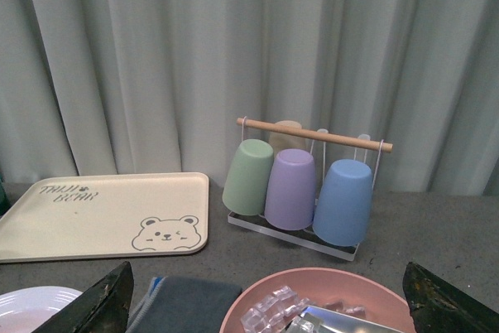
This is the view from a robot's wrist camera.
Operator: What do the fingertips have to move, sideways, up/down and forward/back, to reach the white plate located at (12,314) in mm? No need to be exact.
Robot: Roughly 285 millimeters left, 261 millimeters down and 201 millimeters forward.
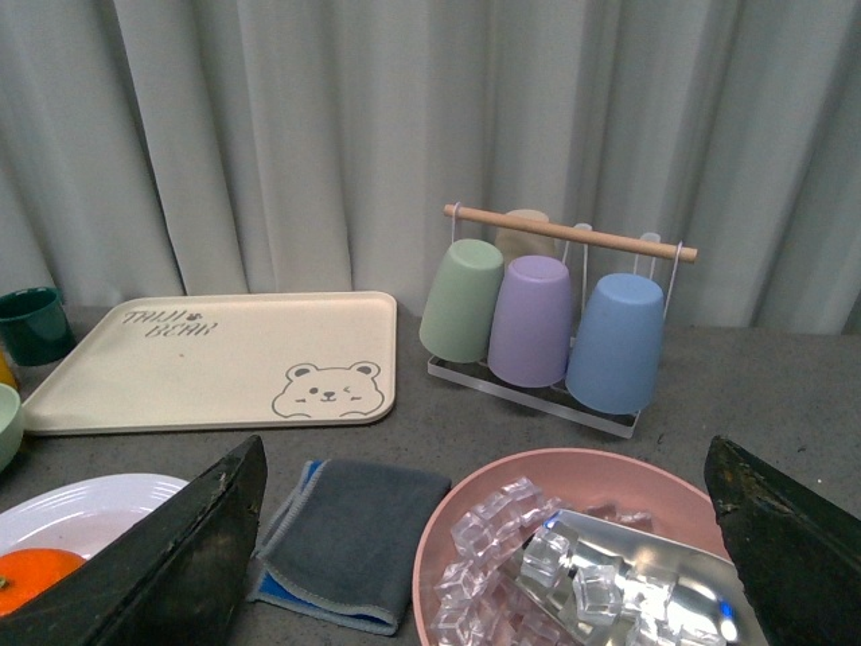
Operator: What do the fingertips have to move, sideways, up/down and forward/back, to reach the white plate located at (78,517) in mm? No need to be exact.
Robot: Roughly 280 millimeters left, 260 millimeters down and 204 millimeters forward.
